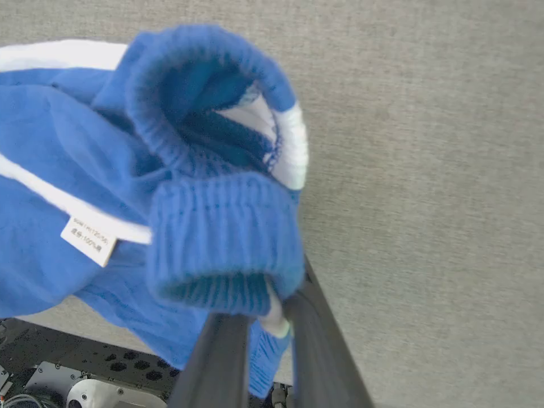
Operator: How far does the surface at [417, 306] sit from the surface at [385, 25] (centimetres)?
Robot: That's roughly 14.2 centimetres.
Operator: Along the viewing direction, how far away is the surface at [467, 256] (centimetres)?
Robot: 13.8 centimetres or so.
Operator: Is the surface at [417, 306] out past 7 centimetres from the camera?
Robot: Yep.
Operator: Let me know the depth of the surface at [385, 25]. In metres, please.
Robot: Approximately 0.130 metres.
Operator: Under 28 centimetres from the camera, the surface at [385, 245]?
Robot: Yep.
